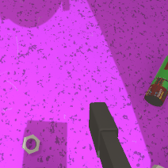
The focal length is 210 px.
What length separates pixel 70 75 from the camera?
25.1 cm

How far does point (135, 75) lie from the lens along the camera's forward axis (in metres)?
0.28

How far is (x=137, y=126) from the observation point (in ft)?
0.86

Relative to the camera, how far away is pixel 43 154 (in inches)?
8.51

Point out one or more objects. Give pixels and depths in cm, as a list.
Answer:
- nut [36, 144]: 20.8 cm
- battery [163, 80]: 26.8 cm

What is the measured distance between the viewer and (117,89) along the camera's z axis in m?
0.27
